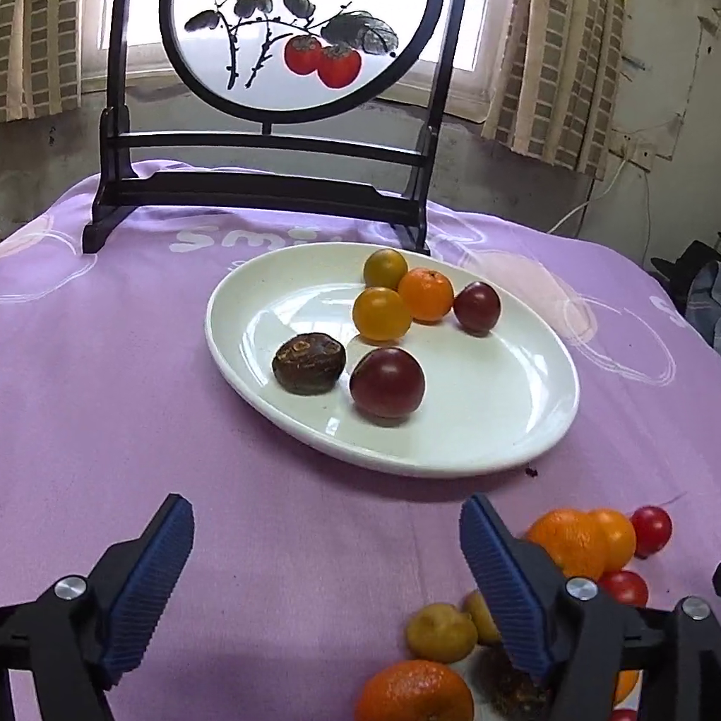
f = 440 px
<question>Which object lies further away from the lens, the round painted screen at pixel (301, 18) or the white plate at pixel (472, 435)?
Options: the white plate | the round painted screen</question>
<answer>the round painted screen</answer>
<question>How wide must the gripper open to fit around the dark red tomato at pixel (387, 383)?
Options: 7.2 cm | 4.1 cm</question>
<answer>4.1 cm</answer>
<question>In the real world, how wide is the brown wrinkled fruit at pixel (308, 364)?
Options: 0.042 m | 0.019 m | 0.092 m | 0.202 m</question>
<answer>0.042 m</answer>
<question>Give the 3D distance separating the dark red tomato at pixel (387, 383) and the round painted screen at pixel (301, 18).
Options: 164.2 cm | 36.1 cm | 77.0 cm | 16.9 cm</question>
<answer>36.1 cm</answer>
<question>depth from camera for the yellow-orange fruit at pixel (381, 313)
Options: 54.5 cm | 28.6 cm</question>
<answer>28.6 cm</answer>
